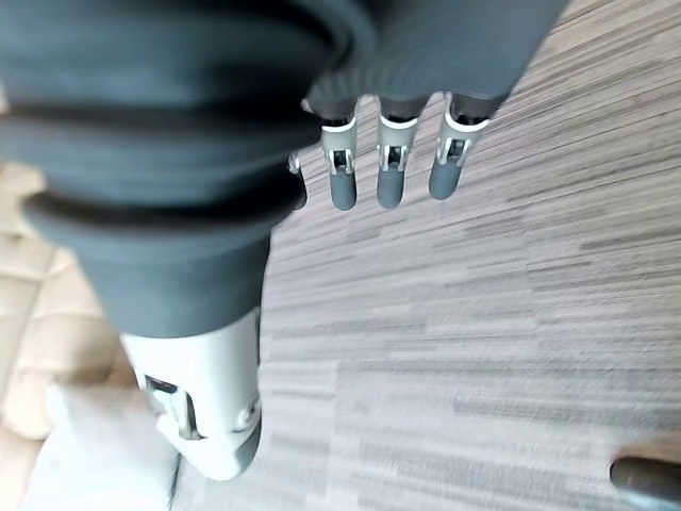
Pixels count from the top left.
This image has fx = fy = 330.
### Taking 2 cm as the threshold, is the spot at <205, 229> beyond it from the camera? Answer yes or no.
yes

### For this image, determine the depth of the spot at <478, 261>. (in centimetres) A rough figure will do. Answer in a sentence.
In camera coordinates, the spot at <478, 261> has a depth of 66 cm.

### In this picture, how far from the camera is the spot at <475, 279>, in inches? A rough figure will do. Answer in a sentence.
Measured from the camera, the spot at <475, 279> is 26 in away.

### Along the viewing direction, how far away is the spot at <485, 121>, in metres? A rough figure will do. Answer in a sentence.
The camera is separated from the spot at <485, 121> by 0.13 m.

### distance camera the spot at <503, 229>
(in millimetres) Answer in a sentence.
The range from the camera to the spot at <503, 229> is 653 mm.

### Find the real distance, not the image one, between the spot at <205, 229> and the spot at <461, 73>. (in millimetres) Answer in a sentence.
A straight line from the spot at <205, 229> to the spot at <461, 73> would be 68 mm long.

